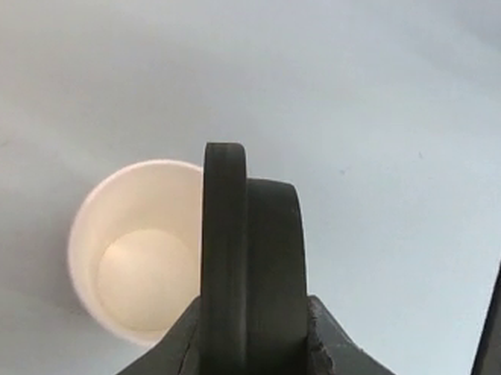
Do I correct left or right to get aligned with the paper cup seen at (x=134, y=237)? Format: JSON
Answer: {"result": "left"}
